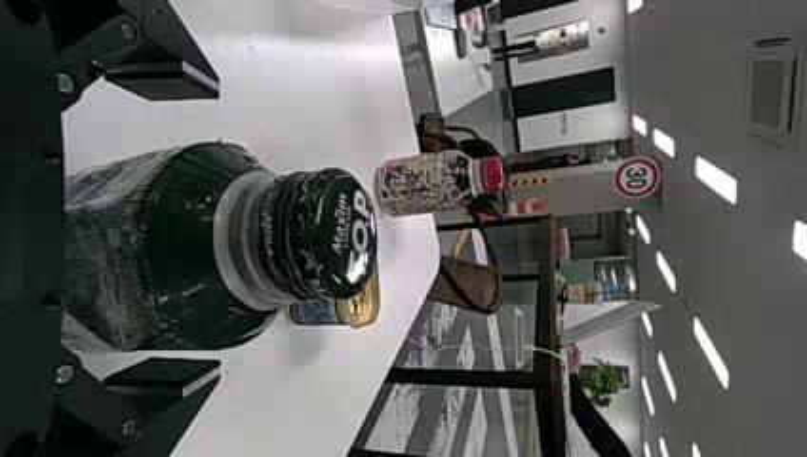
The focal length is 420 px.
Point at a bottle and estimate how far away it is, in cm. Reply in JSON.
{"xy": [212, 242], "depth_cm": 10.8}
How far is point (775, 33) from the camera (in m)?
3.205
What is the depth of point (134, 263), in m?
0.106
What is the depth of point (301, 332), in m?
0.316
